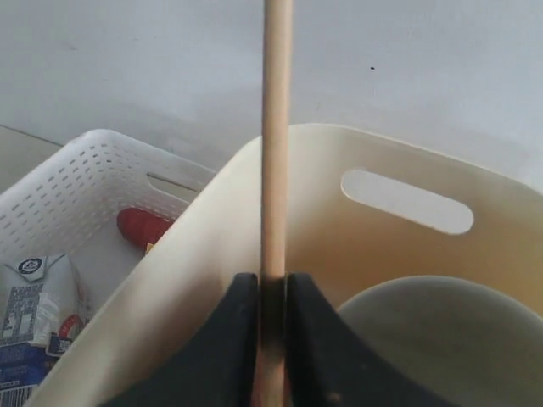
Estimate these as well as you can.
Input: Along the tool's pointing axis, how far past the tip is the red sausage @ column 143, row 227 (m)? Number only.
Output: 0.205
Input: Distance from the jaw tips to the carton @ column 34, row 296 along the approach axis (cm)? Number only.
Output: 12.5
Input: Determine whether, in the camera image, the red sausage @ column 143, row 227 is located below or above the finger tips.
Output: above
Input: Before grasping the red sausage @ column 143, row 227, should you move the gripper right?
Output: no
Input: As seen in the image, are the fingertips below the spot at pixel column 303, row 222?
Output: yes
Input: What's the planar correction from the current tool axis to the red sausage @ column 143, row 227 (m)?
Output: left 0.100, then down 0.075
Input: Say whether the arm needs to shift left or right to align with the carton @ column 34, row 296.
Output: left
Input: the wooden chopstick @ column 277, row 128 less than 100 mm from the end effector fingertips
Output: yes
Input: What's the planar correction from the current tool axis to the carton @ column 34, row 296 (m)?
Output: left 0.148, then down 0.084
